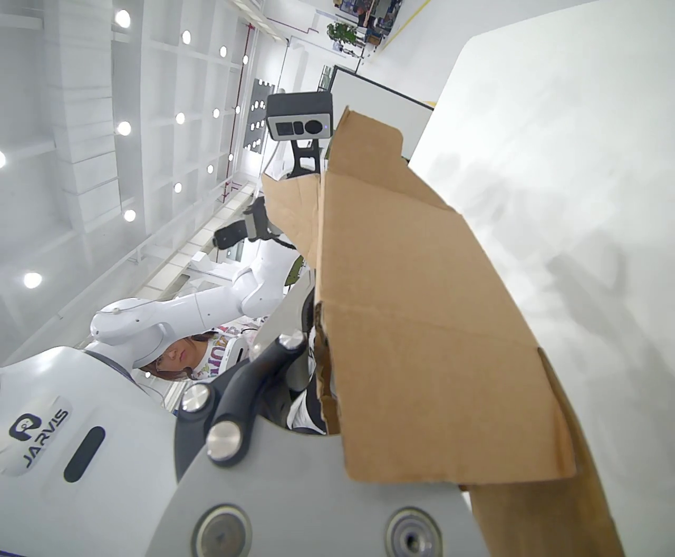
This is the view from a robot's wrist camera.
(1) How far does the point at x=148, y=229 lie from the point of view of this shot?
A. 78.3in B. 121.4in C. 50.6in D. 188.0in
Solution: D
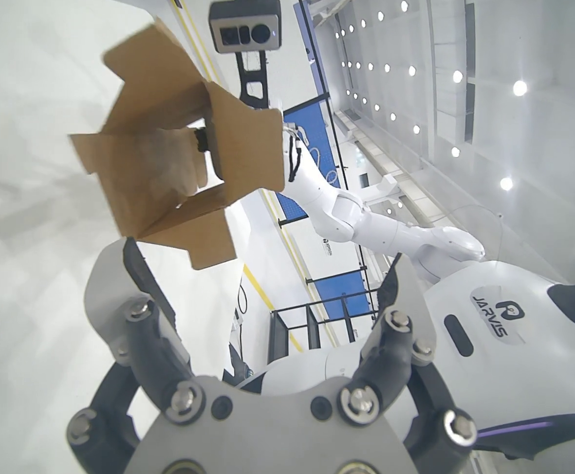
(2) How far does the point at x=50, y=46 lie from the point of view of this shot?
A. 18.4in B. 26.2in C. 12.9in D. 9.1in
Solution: D
